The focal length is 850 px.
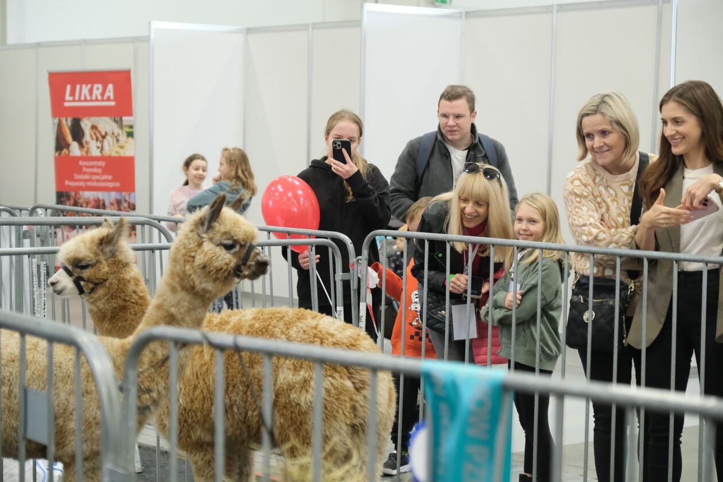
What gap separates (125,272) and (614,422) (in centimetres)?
173

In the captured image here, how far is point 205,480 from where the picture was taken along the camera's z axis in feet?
9.58

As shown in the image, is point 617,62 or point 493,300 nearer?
point 493,300

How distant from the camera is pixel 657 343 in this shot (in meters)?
3.35

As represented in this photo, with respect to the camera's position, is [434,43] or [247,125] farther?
[247,125]

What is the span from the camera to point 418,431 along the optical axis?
64.4 inches

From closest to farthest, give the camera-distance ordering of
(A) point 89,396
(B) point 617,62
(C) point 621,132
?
(A) point 89,396 < (C) point 621,132 < (B) point 617,62

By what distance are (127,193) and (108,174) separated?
0.99 feet

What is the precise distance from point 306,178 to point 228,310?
5.45ft

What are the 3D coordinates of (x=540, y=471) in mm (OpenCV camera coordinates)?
(784, 1007, 3723)

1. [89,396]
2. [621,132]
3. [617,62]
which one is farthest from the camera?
[617,62]

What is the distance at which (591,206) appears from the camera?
3562mm

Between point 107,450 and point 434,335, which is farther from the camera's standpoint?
point 434,335

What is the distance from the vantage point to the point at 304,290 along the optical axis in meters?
4.45

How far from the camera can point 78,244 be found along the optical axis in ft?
9.12

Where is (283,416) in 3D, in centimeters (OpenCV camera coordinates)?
(-26, 58, 280)

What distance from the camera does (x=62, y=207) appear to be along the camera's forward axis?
17.6 feet

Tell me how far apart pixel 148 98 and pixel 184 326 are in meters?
6.84

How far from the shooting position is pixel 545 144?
7.30m

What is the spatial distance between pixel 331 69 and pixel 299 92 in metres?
0.51

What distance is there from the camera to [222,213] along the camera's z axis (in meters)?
2.55

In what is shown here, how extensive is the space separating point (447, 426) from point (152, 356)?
1161mm

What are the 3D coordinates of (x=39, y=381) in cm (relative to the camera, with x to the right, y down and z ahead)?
(-97, 42, 256)
